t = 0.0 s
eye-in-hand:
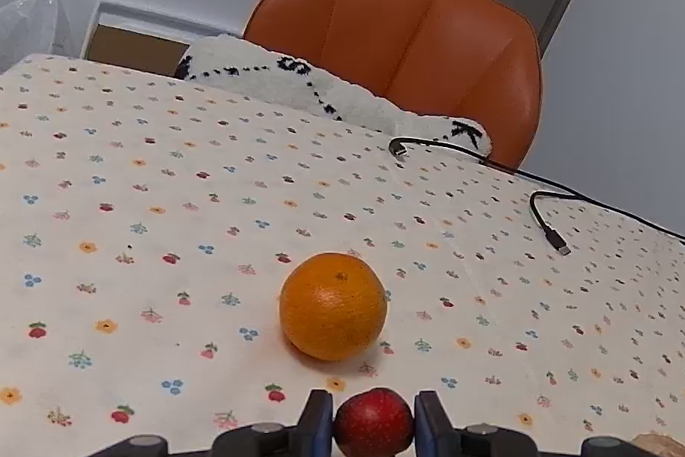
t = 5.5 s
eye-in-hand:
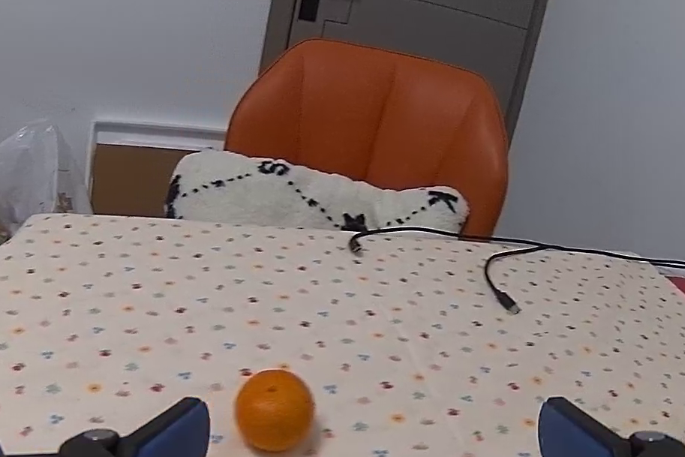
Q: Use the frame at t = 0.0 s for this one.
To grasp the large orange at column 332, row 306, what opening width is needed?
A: 0.04 meters
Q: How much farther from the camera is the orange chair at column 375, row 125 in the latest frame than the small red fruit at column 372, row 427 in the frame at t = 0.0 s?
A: 0.83 meters
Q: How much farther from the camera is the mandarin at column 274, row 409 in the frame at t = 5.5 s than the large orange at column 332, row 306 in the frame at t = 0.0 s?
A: 0.06 meters
